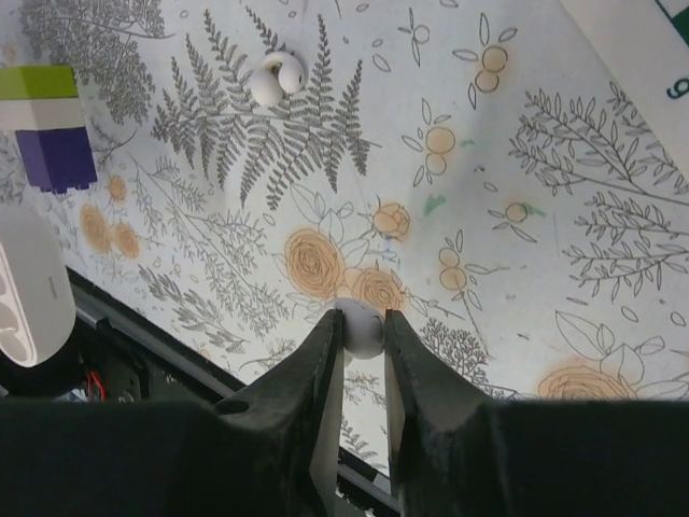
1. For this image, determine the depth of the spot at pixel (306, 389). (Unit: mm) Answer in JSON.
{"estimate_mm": 84}
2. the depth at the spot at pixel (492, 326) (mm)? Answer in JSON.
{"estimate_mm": 204}
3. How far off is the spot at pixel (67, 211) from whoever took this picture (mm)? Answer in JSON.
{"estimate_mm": 388}
